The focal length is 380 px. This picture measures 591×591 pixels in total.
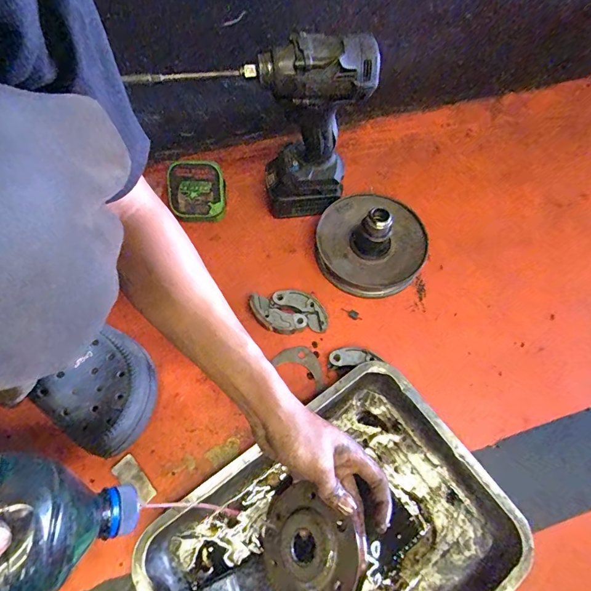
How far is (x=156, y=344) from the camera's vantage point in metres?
0.517

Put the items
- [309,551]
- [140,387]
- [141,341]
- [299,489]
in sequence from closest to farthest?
[309,551] → [299,489] → [140,387] → [141,341]

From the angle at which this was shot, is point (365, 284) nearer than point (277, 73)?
No

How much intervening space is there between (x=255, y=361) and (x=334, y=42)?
0.336 m

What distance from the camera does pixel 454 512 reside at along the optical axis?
0.427 metres

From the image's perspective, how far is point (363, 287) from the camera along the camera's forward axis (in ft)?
1.792

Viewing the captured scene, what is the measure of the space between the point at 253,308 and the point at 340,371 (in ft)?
0.470

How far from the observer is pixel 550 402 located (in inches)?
19.48

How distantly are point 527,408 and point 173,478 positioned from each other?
447 millimetres

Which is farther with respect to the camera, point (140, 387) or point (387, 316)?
point (387, 316)

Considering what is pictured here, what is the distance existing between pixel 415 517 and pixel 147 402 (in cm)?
33.3

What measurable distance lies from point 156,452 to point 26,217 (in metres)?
0.403

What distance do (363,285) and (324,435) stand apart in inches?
10.07

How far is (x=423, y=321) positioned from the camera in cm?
55.1

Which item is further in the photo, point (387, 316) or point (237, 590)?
point (387, 316)

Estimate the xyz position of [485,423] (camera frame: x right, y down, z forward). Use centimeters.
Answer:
(24.0, 16.1, 48.2)

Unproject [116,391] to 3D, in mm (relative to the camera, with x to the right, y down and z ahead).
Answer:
(-208, 111, 442)

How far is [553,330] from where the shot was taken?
54.2 centimetres

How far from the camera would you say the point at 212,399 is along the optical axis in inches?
19.15

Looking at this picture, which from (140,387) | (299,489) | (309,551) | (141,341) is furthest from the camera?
(141,341)

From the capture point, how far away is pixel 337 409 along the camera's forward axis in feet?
1.572

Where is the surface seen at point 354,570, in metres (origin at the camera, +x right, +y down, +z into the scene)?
(0.052, 0.239, 0.331)

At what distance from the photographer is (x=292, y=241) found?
589mm
